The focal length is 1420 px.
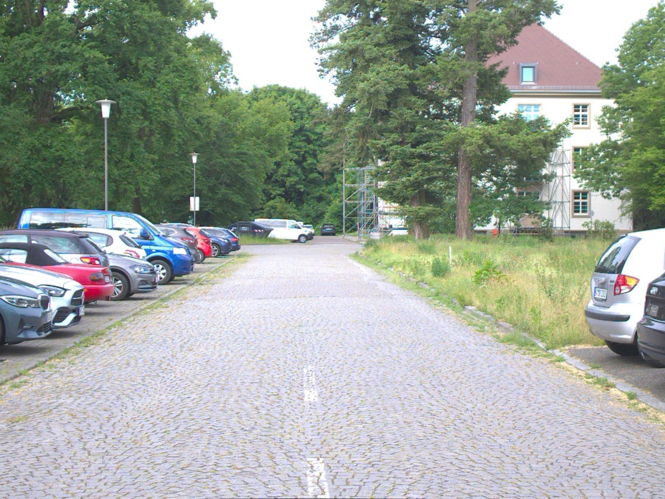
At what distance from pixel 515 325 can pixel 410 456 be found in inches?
498

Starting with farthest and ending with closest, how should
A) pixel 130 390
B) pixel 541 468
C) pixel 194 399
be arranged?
pixel 130 390
pixel 194 399
pixel 541 468

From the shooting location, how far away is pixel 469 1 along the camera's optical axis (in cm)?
7462

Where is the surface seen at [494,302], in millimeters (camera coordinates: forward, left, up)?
(25319, -2868, -934)

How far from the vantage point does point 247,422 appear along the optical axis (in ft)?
36.8

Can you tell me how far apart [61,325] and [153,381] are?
138 inches

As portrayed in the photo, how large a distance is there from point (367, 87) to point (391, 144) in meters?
3.49

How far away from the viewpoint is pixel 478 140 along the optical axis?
73.7 m

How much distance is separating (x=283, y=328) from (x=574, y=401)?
839cm

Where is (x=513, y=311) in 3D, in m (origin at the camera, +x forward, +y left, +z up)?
(22.93, -2.90, -0.99)

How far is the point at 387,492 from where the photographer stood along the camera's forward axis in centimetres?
825

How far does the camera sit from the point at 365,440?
1031 cm

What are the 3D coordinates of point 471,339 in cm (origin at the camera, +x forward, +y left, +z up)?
(2003, -195, -125)

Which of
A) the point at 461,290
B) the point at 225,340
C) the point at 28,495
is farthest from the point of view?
the point at 461,290

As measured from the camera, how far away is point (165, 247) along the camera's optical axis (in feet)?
124

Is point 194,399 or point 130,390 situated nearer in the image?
point 194,399

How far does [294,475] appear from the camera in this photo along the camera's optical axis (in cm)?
892

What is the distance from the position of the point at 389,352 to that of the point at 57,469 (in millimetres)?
8548

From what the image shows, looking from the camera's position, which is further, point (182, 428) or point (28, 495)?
point (182, 428)

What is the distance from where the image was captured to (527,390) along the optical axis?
13.7 meters

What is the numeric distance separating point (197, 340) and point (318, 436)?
915 cm

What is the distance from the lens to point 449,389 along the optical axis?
13680mm
